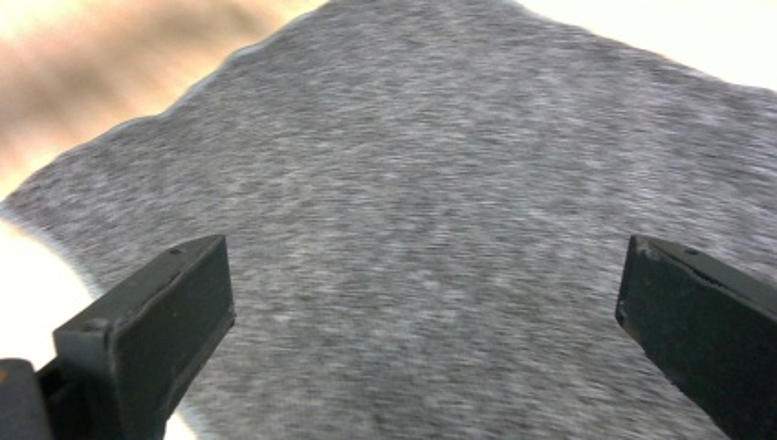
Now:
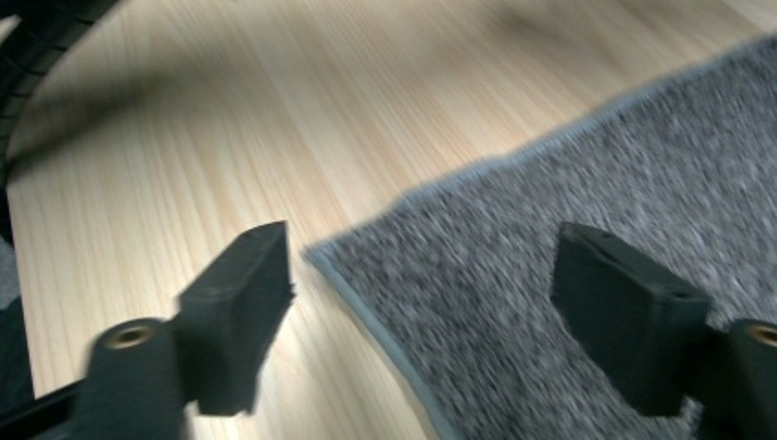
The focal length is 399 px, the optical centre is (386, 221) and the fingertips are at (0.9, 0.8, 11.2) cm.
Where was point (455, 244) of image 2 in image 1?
[111, 183]
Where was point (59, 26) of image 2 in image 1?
out of view
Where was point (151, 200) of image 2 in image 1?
out of view
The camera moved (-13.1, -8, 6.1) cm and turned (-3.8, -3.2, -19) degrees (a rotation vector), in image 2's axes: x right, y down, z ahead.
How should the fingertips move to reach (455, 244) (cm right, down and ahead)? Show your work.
Match in image 1: (111, 183)
Lens distortion: small
Corrected for the turn = (111, 183) rotated by (3.8, 3.2, 19) degrees = (169, 76)
Shift in x = 169 − 455 = -286 px
Pixels from centre = 169 − 386 = -217 px
Depth = (focal length × move right − pixels from centre × move ahead) ÷ shift = (399 × (-13.1) − (-217) × 6.1) ÷ (-286) = (-5226.9 − (-1323.7)) ÷ (-286) = -3903.2 ÷ (-286) = 13.6 cm
Right of the camera = (x − centre x) × depth ÷ focal length = (455 − 386) × 13.6 ÷ 399 = 2.4 cm
Down from the camera = (y − centre y) × depth ÷ focal length = (244 − 221) × 13.6 ÷ 399 = 0.8 cm
Offset = (right, down, depth) − fingertips = (2.4, 0.8, 13.6) − (0.9, 0.8, 11.2) = (1.5, 0.0, 2.4) cm
Between the fingers? no
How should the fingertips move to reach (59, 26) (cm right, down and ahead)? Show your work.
Match in image 1: out of view, so can't triangulate
Estimated depth ≈ 13.3 cm
Right of the camera = (x − centre x) × depth ÷ focal length = (59 − 386) × 13.3 ÷ 399 = -10.9 cm
Down from the camera = (y − centre y) × depth ÷ focal length = (26 − 221) × 13.3 ÷ 399 = -6.5 cm
Offset = (right, down, depth) − fingertips = (-10.9, -6.5, 13.3) − (0.9, 0.8, 11.2) = (-11.8, -7.3, 2.1) cm
Between the fingers? no
